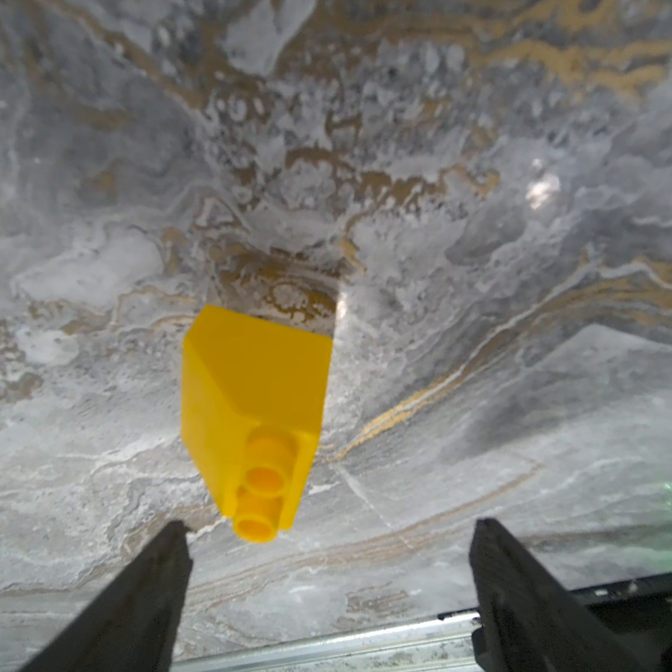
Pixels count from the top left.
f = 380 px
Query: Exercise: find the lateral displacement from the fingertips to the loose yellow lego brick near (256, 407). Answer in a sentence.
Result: The horizontal offset in the image from the tool tip to the loose yellow lego brick near (256, 407) is 0.6 inches left.
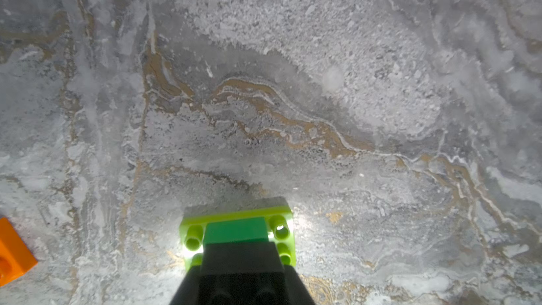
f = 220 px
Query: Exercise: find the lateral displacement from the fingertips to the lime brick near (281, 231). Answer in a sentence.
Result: The horizontal offset in the image from the tool tip to the lime brick near (281, 231) is 0.8 inches right.
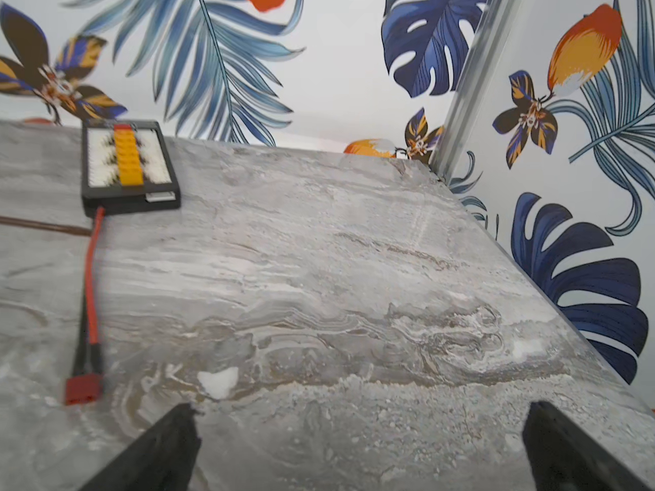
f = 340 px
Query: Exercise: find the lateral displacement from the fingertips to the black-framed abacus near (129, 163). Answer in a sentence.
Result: The horizontal offset in the image from the tool tip to the black-framed abacus near (129, 163) is 8.5 inches left.
